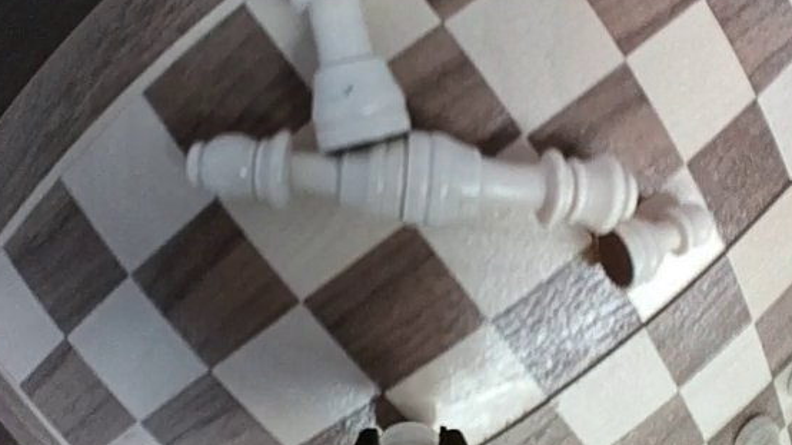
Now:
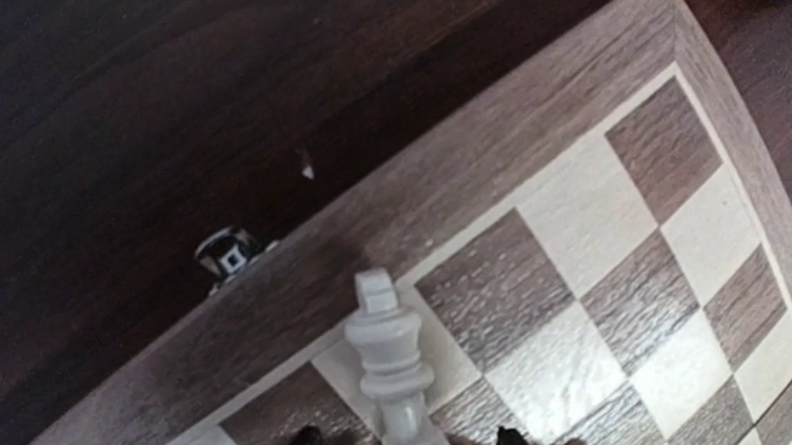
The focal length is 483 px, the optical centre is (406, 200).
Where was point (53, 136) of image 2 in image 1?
out of view
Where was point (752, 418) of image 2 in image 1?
[788, 171]
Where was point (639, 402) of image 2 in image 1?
[642, 95]
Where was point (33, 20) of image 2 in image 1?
out of view
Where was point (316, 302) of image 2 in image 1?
out of view
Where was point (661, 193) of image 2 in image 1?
out of view
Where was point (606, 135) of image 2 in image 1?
out of view
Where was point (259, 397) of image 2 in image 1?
[188, 50]
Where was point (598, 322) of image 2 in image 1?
out of view
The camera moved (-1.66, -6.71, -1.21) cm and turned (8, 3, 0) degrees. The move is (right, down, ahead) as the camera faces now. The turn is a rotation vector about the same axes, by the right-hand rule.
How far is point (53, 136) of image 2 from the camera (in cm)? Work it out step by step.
In image 1: out of view, so can't triangulate
Depth ≈ 12.2 cm
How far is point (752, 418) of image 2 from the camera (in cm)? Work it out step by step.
In image 1: (788, 171)
Lens distortion: too large to triangulate
Depth ≈ 12.4 cm
